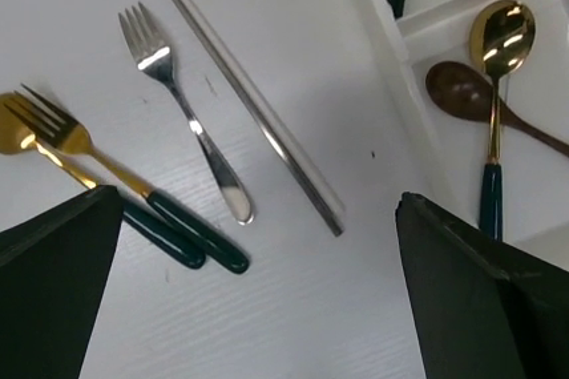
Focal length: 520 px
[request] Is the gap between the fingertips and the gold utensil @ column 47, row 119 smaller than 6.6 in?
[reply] no
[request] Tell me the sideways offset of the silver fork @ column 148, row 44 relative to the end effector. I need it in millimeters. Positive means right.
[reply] -80
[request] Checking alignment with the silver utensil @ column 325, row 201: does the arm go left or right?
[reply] right
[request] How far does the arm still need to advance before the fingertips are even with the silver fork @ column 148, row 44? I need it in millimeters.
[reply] 187
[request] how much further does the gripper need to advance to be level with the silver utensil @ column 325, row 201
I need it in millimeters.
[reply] 108
